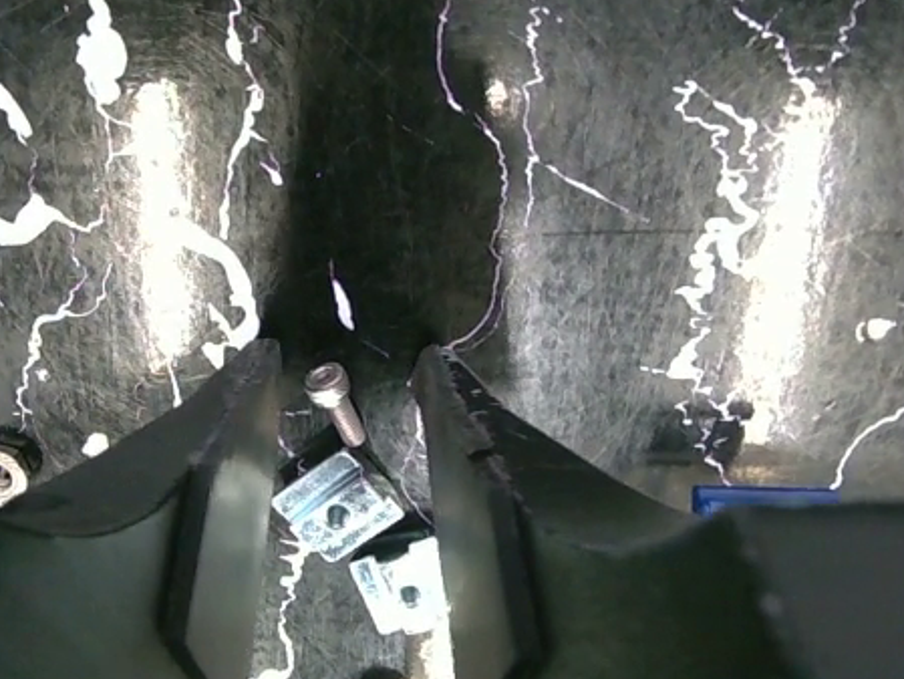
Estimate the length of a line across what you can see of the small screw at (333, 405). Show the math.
Real span ≈ 1.7 cm
Edges: (320, 365), (346, 443)
Apparent span = √((346 - 320)² + (443 - 365)²) = 82 px
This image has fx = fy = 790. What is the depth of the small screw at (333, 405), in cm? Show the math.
Distance = focal length × real span / apparent span = 790 × 1.7 / 82 = 16.4 cm
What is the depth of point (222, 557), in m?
0.089
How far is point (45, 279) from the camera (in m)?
0.148
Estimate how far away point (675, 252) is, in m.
0.144
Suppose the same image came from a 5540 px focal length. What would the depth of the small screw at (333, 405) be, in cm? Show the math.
Distance = focal length × real span / apparent span = 5540 × 1.7 / 82 = 114.9 cm
